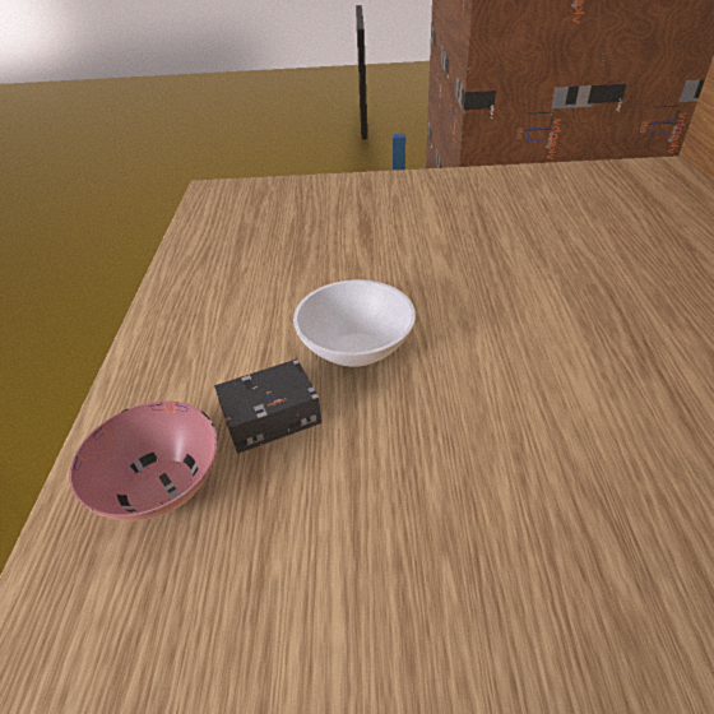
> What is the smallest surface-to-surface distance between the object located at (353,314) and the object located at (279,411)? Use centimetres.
1.8
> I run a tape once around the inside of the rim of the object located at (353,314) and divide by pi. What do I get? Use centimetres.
13.7
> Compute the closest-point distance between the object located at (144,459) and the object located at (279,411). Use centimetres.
1.6
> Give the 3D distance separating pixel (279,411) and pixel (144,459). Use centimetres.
15.1
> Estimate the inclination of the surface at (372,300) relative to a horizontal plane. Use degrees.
57
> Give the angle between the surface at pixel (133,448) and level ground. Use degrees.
52
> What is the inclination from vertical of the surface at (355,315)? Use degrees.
43
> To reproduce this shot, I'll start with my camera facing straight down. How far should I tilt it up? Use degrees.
48
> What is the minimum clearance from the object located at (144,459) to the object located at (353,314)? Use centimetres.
14.0
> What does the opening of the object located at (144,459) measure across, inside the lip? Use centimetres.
13.2
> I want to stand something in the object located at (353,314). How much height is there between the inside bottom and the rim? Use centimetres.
5.4
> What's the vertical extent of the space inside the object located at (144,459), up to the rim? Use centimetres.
5.3
